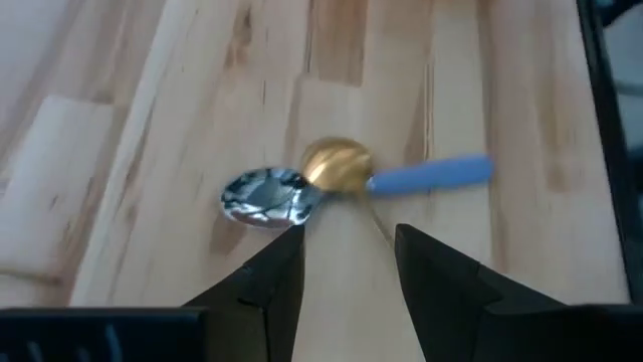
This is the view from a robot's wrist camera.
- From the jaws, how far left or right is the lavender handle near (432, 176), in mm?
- right by 52 mm
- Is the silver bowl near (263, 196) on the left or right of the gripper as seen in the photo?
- left
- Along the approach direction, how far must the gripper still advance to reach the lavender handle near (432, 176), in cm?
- 8.1 cm
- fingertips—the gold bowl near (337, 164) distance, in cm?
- 7.3 cm
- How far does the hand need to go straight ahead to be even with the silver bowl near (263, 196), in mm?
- 55 mm
